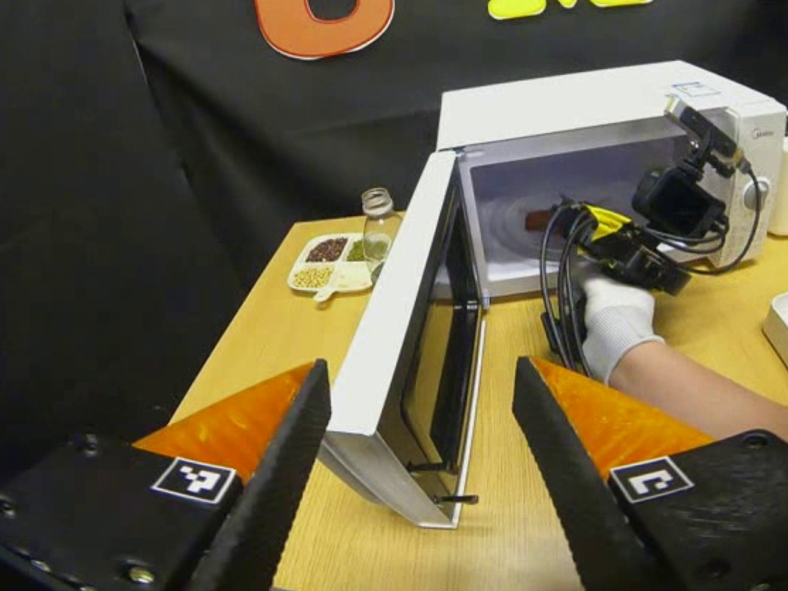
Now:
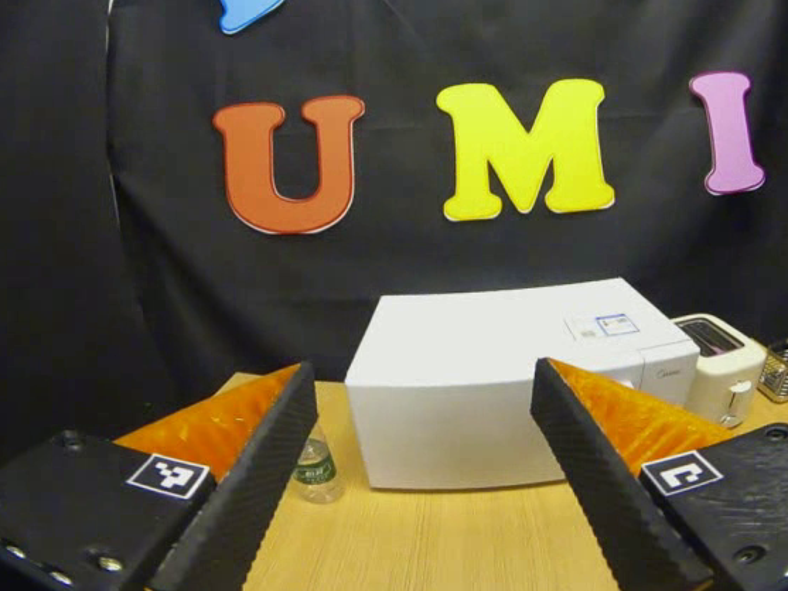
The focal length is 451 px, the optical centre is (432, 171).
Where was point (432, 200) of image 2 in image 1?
[475, 1]
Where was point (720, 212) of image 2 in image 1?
[758, 13]
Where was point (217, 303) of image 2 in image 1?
[266, 148]
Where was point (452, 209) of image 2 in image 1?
[496, 8]
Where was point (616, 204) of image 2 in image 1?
out of view
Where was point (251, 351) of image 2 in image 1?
[307, 191]
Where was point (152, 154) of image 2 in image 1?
[175, 11]
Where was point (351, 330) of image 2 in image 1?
[414, 141]
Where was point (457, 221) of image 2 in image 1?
[503, 19]
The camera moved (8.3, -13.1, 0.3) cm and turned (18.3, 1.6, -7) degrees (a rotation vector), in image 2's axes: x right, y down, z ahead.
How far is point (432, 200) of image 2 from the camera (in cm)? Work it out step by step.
Same point in image 1: (475, 1)
Lens distortion: too large to triangulate
Depth by eye ≈ 85.8 cm
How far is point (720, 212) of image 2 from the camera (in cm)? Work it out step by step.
Same point in image 1: (758, 13)
Lens distortion: too large to triangulate
Depth by eye ≈ 83.8 cm
